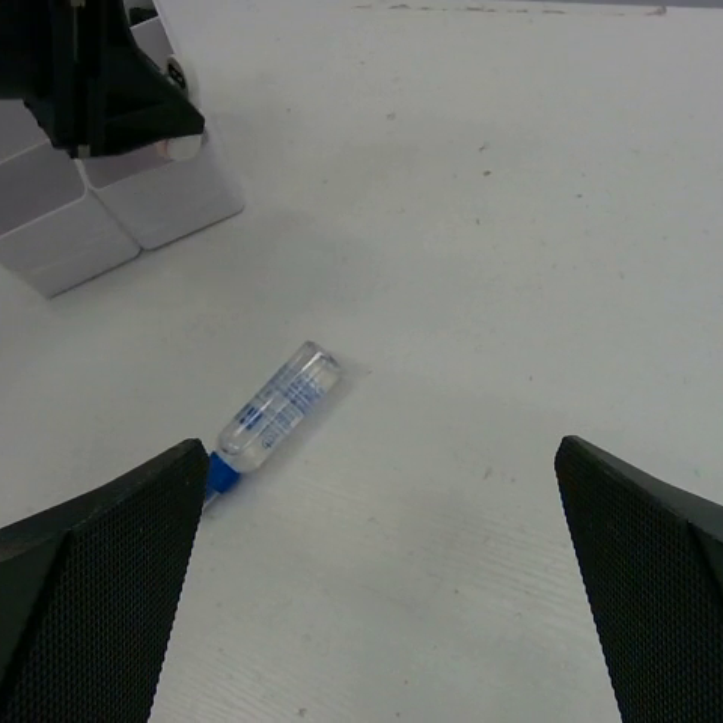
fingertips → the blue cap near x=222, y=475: 22.8 cm
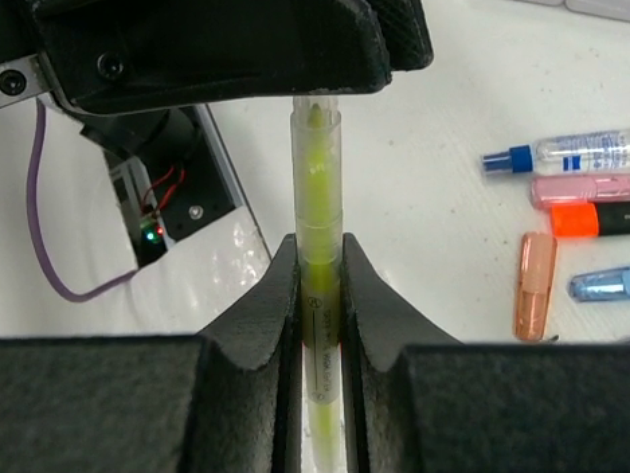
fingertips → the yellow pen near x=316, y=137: 5.6 cm
